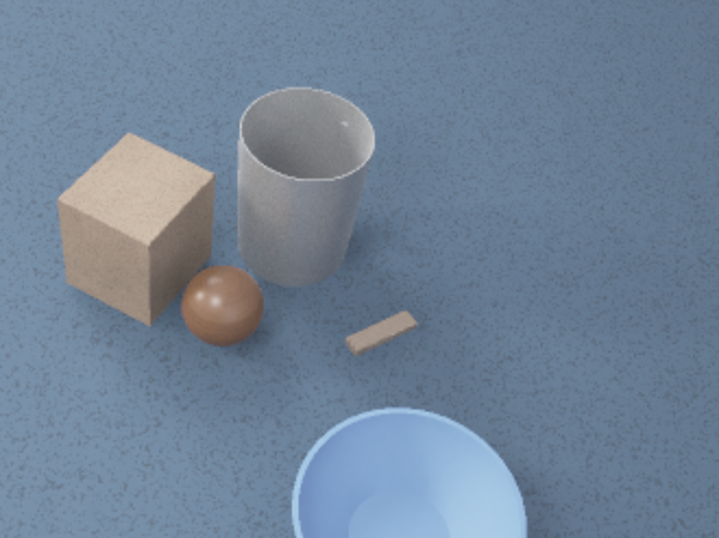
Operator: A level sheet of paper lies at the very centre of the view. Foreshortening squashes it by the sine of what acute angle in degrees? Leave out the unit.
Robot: 49
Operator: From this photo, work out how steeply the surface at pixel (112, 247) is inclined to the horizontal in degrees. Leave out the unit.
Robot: 90
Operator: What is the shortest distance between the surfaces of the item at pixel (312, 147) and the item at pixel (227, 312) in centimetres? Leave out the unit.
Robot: 2.7
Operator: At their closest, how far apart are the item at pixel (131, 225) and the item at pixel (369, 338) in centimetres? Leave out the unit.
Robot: 12.4
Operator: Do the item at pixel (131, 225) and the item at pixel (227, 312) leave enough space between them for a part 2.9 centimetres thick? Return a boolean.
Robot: false
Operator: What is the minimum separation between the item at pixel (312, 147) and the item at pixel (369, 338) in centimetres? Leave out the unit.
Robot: 5.6
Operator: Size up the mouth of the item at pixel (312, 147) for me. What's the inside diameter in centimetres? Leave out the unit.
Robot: 9.2
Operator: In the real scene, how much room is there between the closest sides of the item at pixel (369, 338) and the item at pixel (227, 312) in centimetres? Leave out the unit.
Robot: 6.4
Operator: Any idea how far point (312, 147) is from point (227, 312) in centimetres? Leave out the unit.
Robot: 16.0
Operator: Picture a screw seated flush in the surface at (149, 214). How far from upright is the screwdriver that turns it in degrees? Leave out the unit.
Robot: 0
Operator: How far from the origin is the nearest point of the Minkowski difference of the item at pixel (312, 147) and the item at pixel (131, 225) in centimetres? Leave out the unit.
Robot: 1.7
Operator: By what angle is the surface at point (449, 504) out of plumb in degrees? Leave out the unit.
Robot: 53
